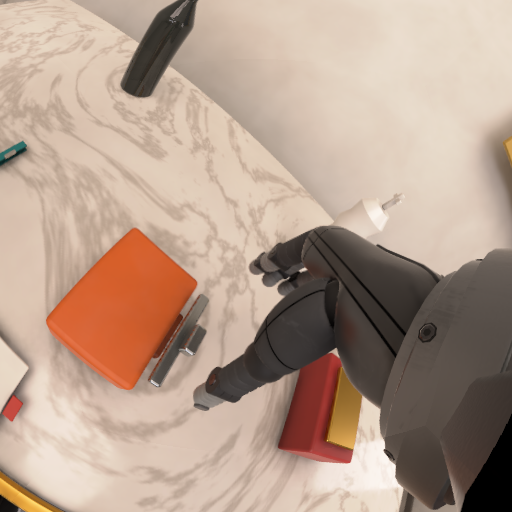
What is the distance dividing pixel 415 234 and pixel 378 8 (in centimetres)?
86.3

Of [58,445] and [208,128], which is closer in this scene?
[58,445]

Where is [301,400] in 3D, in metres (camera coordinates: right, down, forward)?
(0.068, 0.215, 0.326)

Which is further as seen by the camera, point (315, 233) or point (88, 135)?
point (88, 135)

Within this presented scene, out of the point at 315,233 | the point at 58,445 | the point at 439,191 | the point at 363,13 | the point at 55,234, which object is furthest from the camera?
the point at 439,191

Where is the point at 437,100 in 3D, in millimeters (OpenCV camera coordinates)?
(594, -509, 556)

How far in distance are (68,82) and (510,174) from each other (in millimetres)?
1361

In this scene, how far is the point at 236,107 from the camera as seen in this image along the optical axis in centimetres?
81.3

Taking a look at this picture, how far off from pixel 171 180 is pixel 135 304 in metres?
0.26

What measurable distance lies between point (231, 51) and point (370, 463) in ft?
4.14

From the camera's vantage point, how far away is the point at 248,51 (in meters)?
0.66

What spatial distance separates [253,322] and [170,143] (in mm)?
355

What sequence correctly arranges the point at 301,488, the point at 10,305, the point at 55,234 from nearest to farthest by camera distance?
the point at 10,305 < the point at 55,234 < the point at 301,488

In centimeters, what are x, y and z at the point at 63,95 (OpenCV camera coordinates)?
(-34.9, -29.1, 29.2)

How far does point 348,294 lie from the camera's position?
0.218 ft

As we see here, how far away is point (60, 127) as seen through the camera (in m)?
0.27

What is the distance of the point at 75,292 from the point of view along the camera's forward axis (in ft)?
0.54

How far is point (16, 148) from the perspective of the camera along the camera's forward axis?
0.20m

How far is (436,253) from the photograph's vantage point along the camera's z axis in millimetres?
902

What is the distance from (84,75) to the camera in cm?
34.0

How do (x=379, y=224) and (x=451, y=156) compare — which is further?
(x=451, y=156)

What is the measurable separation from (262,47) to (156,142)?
0.59m

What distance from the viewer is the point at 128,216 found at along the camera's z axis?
1.007 ft
